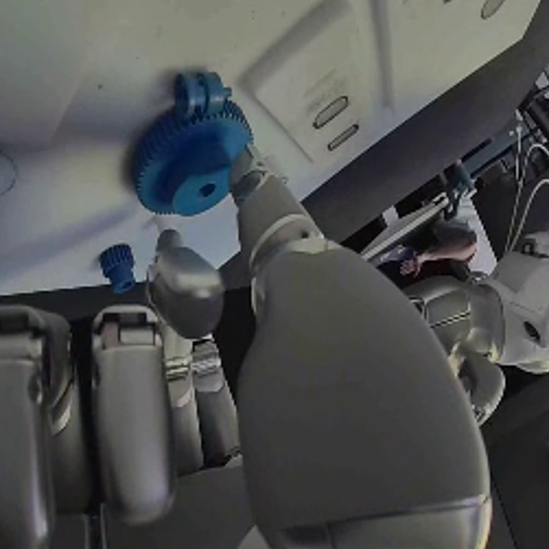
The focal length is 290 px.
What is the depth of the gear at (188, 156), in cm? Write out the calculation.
Physical size ≈ 5.7 cm
Edge pixels: (154, 213), (229, 90)
Size in the image = sqrt((229 - 154)^2 + (213 - 90)^2) = 144 px
Distance = focal length * physical size / size in the image = 290 * 5.7 / 144 = 11.5 cm
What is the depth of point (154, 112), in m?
0.10
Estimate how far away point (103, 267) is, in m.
0.17
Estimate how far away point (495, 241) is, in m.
1.13
